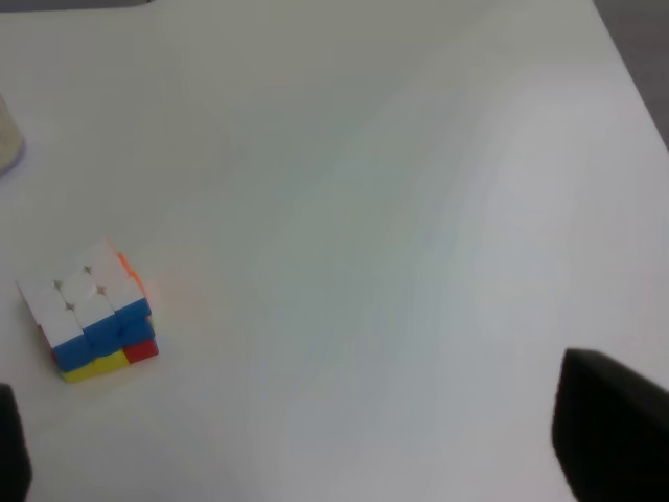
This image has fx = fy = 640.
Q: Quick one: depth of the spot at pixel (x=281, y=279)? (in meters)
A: 0.466 meters
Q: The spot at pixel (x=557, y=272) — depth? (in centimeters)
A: 48.0 centimeters
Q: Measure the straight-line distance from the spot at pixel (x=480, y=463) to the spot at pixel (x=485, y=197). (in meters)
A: 0.220 meters
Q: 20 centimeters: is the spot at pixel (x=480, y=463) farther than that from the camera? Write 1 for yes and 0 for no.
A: 1
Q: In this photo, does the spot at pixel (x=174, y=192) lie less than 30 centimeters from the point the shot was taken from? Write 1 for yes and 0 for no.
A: 0
